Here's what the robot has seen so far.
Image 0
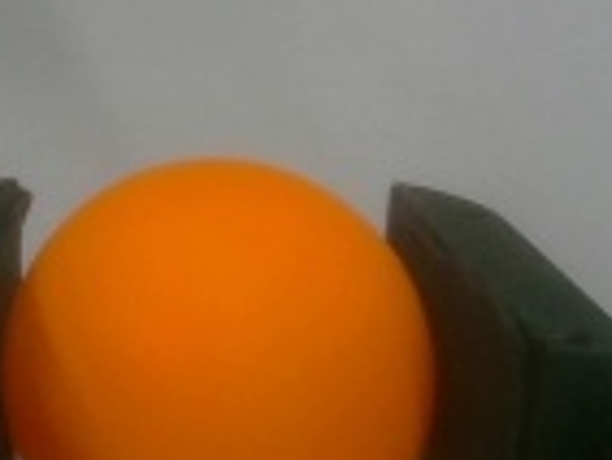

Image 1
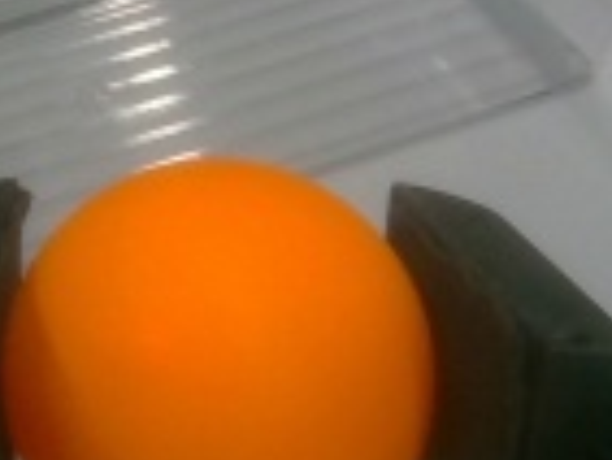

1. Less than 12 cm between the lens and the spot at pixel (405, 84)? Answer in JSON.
{"estimate": false}
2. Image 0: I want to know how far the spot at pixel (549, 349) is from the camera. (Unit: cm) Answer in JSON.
{"estimate_cm": 7.5}
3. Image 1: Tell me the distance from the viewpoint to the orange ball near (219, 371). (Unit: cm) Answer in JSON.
{"estimate_cm": 7.3}
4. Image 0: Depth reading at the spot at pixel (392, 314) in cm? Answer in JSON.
{"estimate_cm": 8.5}
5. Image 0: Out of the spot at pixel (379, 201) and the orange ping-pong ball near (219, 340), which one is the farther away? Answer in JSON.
{"estimate": "spot at pixel (379, 201)"}
